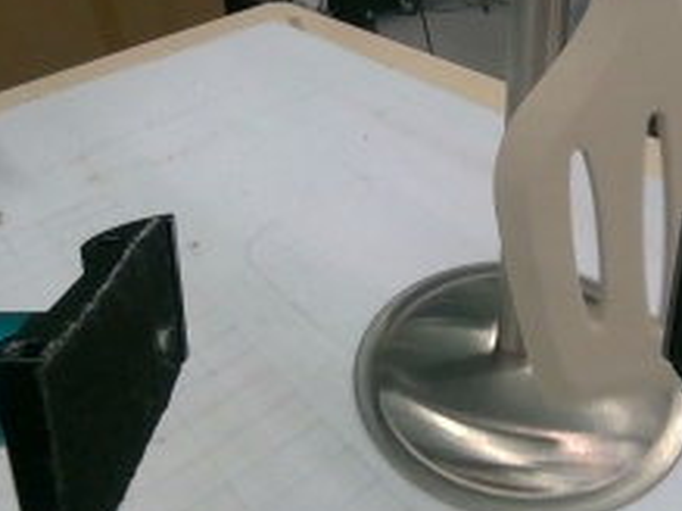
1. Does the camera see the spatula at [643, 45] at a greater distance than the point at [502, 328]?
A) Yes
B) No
B
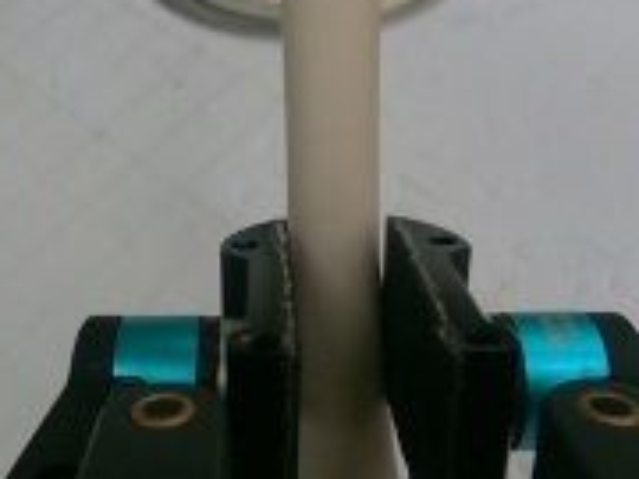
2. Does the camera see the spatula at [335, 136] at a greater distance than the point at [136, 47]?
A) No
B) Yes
A
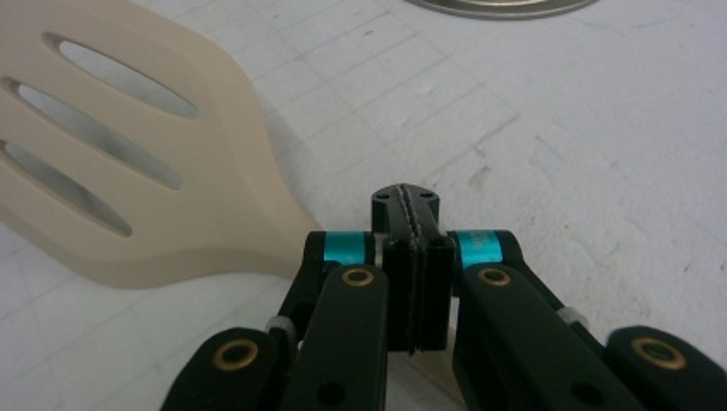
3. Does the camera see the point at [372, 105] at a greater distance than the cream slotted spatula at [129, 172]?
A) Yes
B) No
A
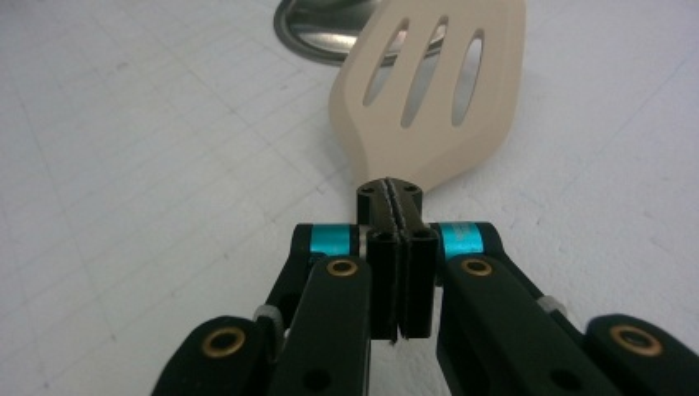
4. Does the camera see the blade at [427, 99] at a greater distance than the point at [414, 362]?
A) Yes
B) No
A
